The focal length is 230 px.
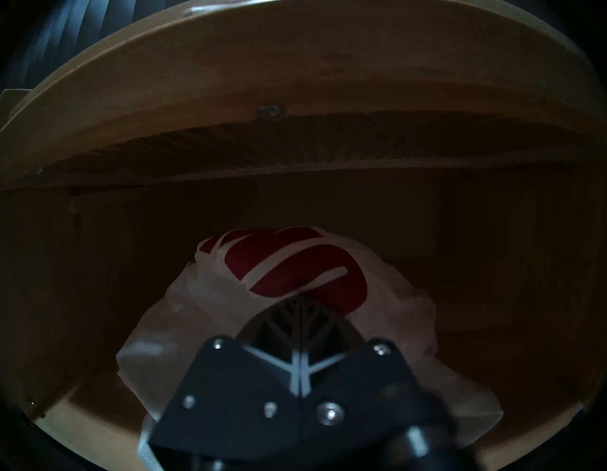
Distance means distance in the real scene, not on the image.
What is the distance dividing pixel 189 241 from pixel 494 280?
37.6cm

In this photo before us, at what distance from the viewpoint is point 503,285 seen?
18.9 cm

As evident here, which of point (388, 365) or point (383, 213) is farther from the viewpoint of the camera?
point (383, 213)

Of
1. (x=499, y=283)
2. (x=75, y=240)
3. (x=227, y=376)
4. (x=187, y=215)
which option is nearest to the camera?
(x=227, y=376)

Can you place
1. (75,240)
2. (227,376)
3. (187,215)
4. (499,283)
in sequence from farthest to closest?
(187,215) > (499,283) > (75,240) > (227,376)

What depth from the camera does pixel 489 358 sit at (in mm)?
143

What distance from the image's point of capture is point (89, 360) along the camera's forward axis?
0.16m

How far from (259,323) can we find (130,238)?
213 mm

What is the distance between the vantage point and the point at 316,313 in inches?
3.81

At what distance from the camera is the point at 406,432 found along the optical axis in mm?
45

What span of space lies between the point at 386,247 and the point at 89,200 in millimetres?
357

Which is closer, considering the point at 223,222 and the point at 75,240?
the point at 75,240

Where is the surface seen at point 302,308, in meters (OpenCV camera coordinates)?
(0.001, 0.033, 0.101)

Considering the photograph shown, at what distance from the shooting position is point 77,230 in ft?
0.53

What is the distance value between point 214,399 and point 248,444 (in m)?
0.02

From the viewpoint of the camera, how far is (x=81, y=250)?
0.17 m

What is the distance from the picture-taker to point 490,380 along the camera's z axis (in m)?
0.12

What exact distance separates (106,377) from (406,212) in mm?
387

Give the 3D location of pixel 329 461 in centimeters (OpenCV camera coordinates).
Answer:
(0.6, 4.9, 4.1)

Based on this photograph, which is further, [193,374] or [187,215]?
[187,215]

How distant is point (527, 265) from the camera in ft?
0.53

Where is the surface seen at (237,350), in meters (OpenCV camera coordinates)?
(-0.021, 0.039, 0.074)

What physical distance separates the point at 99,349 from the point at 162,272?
0.11 metres
